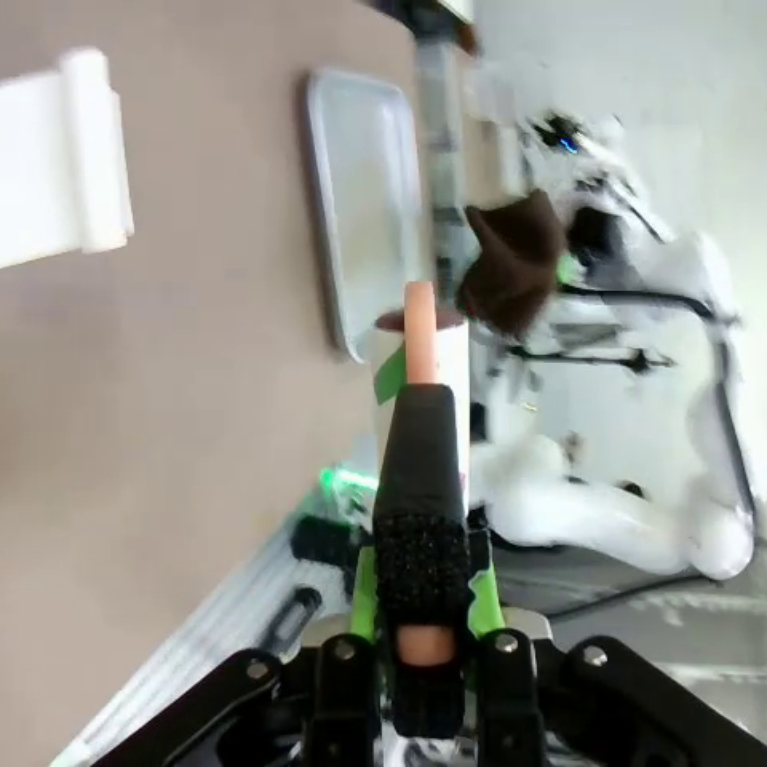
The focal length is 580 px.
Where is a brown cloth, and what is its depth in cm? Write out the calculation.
Location: (510, 280)
Endpoints: (504, 333), (518, 200)
Size in the image = sqrt((518 - 504)^2 + (333 - 200)^2) = 134 px
True size: about 13.7 cm
Depth = focal length * true size / size in the image = 580 * 13.7 / 134 = 59.3 cm
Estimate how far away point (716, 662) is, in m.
2.898
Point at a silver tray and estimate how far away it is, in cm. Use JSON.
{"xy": [361, 115], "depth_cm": 74.2}
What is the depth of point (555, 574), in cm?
378.4
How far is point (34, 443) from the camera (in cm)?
33.2
